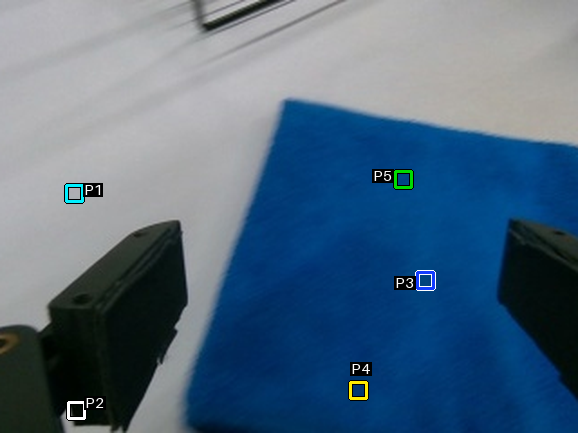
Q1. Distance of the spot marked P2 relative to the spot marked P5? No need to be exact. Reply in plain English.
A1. It's about 15 cm.

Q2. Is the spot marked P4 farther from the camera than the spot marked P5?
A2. No

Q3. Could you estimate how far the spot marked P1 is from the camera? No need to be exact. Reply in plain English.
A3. About 18 cm from the camera.

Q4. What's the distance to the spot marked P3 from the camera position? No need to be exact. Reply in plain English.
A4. It's 15 cm away.

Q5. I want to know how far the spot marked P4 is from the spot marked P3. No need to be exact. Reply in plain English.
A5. About 5 cm apart.

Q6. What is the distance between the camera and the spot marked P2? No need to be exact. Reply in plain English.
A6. Estimated at 7 cm.

